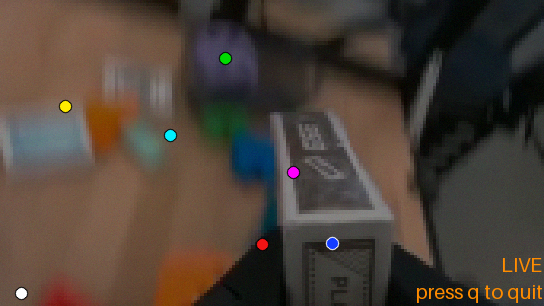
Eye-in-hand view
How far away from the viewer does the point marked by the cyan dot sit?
~573mm
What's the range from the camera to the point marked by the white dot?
~396mm
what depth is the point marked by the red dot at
~94mm
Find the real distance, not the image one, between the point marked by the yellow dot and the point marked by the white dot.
~240mm
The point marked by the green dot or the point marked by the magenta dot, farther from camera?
the point marked by the green dot
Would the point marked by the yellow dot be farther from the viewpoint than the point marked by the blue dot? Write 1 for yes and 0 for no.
1
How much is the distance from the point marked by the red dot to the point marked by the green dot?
~506mm
